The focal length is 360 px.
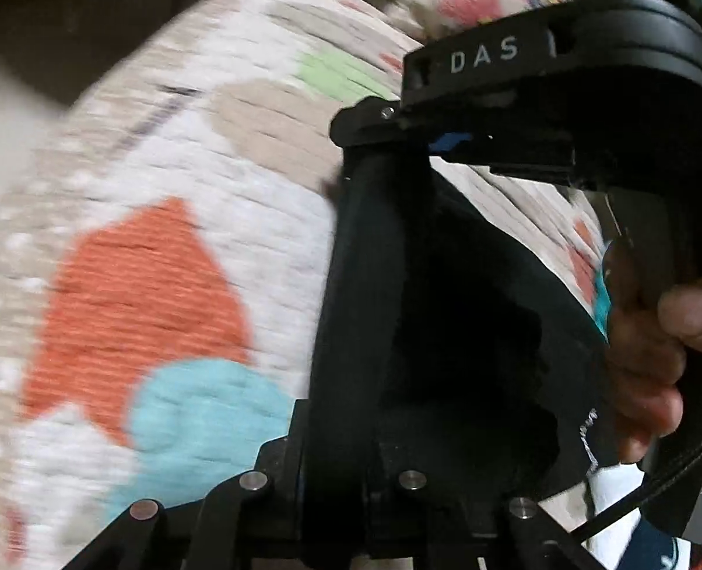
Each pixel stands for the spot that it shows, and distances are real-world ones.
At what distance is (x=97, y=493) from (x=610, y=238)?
0.76 m

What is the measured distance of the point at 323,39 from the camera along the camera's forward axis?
0.25 meters

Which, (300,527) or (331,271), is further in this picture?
(331,271)

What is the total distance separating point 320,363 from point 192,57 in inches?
8.03

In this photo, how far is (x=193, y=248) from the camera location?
133 millimetres

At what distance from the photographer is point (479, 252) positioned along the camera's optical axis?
227 millimetres

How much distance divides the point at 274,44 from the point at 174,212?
0.17 meters

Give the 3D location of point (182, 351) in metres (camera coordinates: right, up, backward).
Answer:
(-0.060, -0.023, -0.117)

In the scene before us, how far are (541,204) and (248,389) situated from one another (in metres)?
0.39

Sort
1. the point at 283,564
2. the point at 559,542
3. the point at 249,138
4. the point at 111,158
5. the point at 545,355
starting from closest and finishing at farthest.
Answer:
the point at 559,542 < the point at 283,564 < the point at 111,158 < the point at 249,138 < the point at 545,355

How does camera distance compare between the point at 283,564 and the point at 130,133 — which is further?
the point at 130,133

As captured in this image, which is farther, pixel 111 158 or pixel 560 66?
pixel 111 158

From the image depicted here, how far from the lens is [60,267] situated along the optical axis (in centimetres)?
10.5

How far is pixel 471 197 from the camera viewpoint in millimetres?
295

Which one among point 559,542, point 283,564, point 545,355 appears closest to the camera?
point 559,542

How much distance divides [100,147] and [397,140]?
138 mm

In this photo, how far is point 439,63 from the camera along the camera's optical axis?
0.247ft

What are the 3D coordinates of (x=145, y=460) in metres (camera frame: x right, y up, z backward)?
(-0.068, -0.057, -0.094)

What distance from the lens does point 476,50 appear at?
67 millimetres

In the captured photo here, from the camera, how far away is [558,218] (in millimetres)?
401

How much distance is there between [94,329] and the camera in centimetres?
10.2

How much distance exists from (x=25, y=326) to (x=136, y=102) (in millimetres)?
129

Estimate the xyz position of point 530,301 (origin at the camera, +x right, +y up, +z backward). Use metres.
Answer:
(0.136, -0.010, -0.247)
